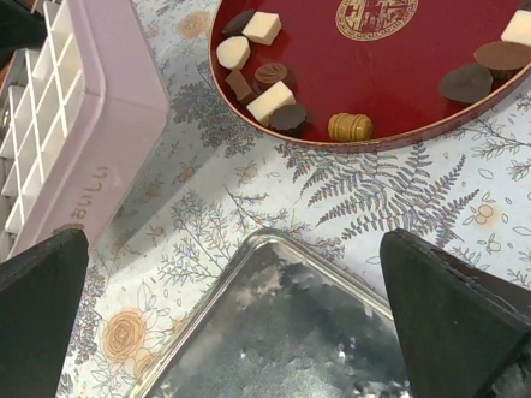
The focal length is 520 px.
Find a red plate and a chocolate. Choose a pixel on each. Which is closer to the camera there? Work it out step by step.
Red plate: at (371, 65), depth ≈ 41.7 cm
Chocolate: at (466, 83), depth ≈ 35.2 cm
Depths: 35.2 < 41.7
Closer to the camera: chocolate
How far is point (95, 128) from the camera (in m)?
0.308
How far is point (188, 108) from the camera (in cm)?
49.5
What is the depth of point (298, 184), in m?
0.399
